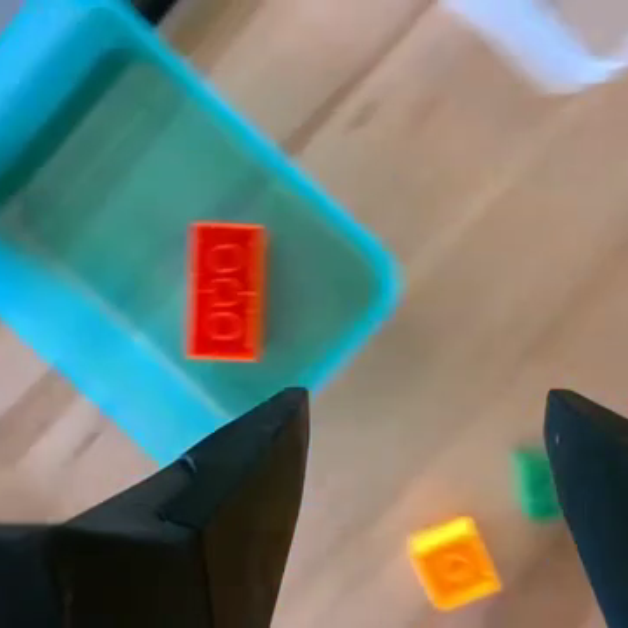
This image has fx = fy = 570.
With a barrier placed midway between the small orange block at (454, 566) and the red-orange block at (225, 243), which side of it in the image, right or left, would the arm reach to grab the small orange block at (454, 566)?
Right
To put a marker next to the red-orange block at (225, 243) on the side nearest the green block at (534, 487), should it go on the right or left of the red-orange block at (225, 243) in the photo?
Right
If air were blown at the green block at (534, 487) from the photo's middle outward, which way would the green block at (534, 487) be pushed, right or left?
Right
